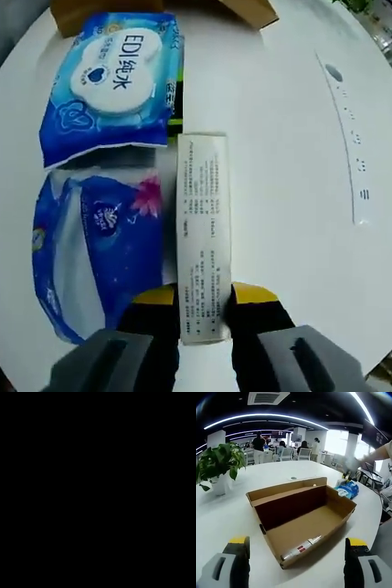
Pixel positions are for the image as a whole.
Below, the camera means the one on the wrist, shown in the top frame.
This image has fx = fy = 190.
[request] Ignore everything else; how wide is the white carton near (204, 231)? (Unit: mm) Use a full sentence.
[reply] The white carton near (204, 231) has a width of 28 mm.
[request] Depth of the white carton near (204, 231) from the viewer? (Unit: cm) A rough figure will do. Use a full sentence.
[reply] Seen from the camera, the white carton near (204, 231) lies at a depth of 10 cm.
